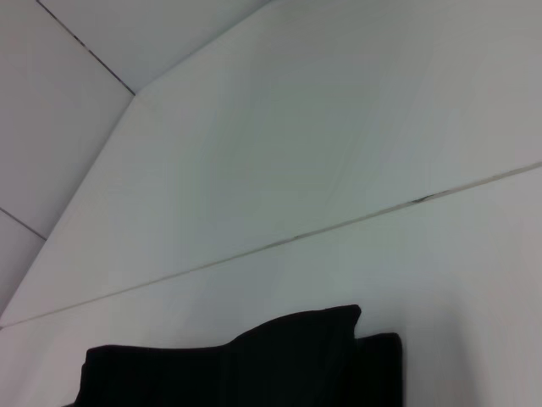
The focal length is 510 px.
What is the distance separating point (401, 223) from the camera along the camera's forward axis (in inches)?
14.65

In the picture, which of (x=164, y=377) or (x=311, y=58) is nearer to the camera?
(x=164, y=377)

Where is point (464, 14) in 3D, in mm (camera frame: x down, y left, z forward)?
(-181, -180, 494)

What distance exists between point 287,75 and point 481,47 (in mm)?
280

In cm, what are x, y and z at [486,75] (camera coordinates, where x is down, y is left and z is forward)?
(-10.5, -16.9, 41.7)

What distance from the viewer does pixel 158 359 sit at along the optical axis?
0.434 metres

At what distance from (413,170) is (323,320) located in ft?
0.464

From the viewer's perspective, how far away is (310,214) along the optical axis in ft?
1.475

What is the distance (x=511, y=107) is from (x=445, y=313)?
6.66 inches

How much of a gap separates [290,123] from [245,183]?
0.088 meters

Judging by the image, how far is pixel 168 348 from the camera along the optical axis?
0.460m

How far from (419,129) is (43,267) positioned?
2.119 feet

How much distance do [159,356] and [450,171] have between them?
0.912 ft

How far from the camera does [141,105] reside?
1050 mm

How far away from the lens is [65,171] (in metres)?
0.976

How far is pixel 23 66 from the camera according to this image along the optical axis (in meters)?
0.947

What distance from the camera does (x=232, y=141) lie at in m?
0.655

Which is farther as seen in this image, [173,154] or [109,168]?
[109,168]

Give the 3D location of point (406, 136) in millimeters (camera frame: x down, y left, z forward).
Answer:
(-57, -109, 433)

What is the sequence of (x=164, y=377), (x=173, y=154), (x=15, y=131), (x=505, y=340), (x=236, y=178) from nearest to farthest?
(x=505, y=340) < (x=164, y=377) < (x=236, y=178) < (x=173, y=154) < (x=15, y=131)

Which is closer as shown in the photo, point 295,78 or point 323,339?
point 323,339

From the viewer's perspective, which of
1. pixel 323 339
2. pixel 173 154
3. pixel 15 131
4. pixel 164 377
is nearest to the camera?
pixel 323 339

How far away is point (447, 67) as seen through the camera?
45.7 centimetres
